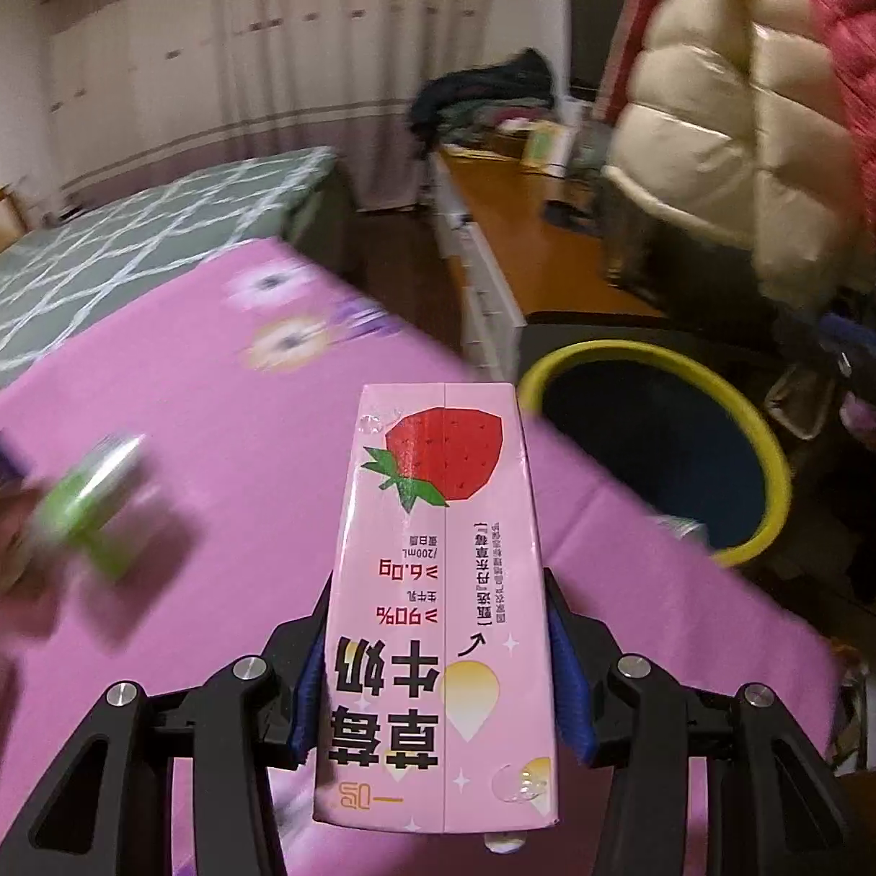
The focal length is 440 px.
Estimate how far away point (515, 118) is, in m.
1.47
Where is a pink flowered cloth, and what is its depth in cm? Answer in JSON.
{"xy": [207, 403], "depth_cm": 25.2}
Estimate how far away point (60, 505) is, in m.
0.15
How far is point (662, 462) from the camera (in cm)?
42.8
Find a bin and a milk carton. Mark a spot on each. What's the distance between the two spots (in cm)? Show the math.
Bin: pixel (757, 434), depth: about 31.4 cm
Milk carton: pixel (438, 599), depth: about 9.4 cm
Difference in the image plane: about 29.2 cm
Depth difference = 31.4 - 9.4 = 22.0 cm
Total distance = sqrt(difference in the image plane^2 + depth difference^2) = sqrt(29.2^2 + 22.0^2) = 36.6 cm
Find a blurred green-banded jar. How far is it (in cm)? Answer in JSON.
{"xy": [91, 497], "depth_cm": 15.3}
